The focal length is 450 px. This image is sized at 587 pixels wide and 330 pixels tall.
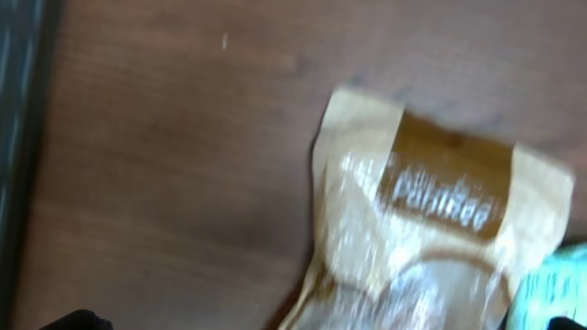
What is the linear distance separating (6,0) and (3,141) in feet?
0.206

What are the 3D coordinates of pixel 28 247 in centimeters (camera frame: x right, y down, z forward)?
(-15.9, 5.0, 27.4)

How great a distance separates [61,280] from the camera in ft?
0.903

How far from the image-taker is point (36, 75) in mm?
237

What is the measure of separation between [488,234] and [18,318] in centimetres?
28.2

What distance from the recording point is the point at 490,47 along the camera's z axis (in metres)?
0.270

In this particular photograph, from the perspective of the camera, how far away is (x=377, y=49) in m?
0.270

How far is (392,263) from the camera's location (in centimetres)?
24.5

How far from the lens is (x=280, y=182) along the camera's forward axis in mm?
273

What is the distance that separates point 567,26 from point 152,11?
0.253 meters

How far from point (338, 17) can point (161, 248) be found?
0.176 meters

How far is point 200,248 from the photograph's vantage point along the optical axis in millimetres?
275

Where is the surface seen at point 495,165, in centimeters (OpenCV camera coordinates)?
(11.5, 0.0, 24.7)

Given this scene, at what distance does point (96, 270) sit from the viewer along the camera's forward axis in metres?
0.275

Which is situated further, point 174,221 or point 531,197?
point 174,221

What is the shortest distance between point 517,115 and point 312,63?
5.24 inches

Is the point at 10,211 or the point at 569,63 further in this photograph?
the point at 569,63

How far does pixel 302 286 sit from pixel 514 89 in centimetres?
18.1

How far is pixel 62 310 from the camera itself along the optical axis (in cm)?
27.6

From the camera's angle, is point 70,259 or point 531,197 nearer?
point 531,197

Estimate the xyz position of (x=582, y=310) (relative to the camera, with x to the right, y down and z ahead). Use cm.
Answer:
(17.2, 8.6, 25.0)
